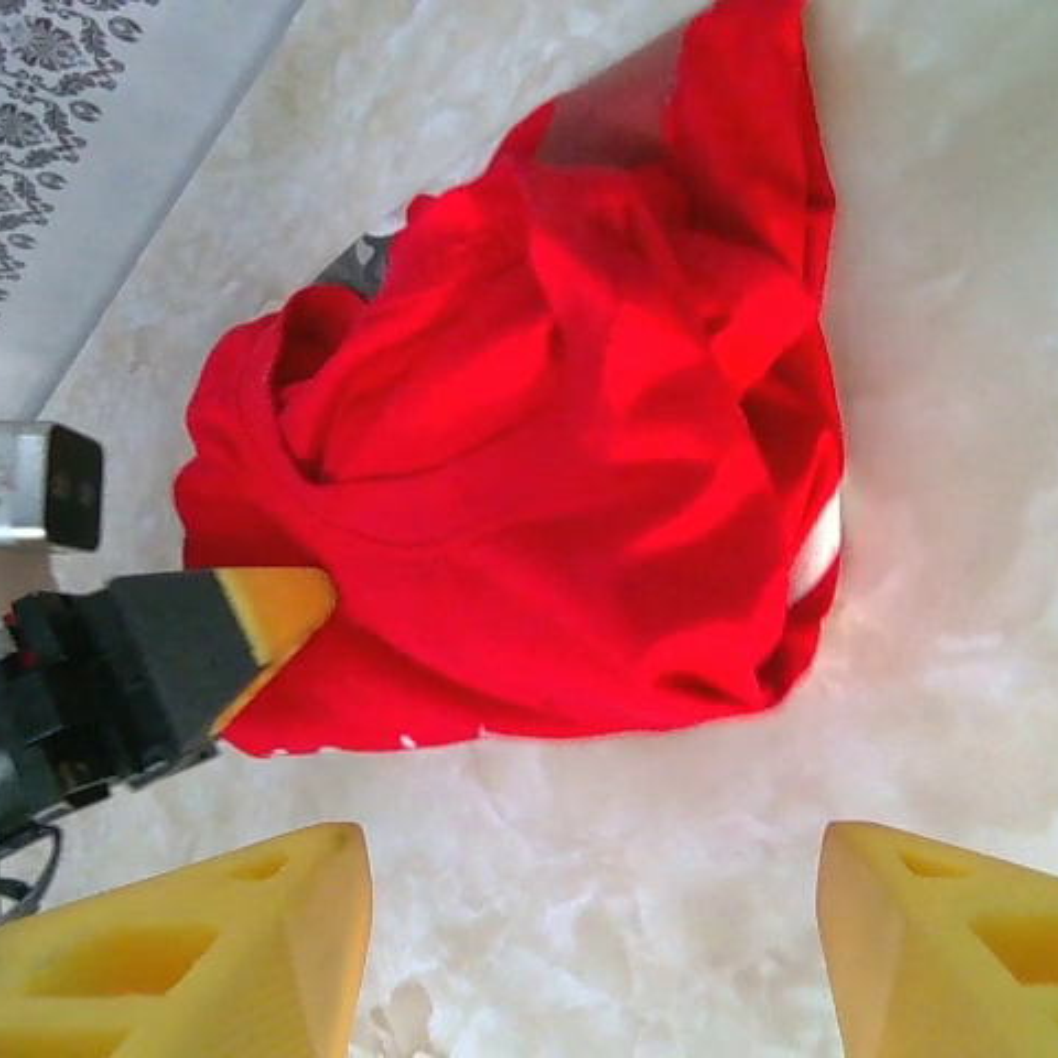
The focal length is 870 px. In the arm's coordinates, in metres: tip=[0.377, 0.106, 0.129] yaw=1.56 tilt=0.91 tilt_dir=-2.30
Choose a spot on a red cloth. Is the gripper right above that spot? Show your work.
Red cloth: at (556, 461)
Going straight down, the gripper lands at: (989, 749)
Error right in the picture ≈ -0.072 m
Error up in the picture ≈ 0.062 m
Picture right, in the arm's axes = (cos(yaw), sin(yaw)) = (cos(1.56), sin(1.56)) = (0.011, 1.000)
Picture up, in the arm's axes = (-sin(yaw), cos(yaw)) = (-1.000, 0.011)
Move = error right × picture right + error up × picture up = -0.072 × (0.011, 1.000) + 0.062 × (-1.000, 0.011) = (-0.063, -0.071) m
New position = tip + move = (0.377, 0.106) + (-0.063, -0.071) = (0.314, 0.035) m
Length of the move = √((-0.063)² + (-0.071)²) = 0.095 m
Lined up (within 0.02 m)? 0.095 ≥ 0.02, so no
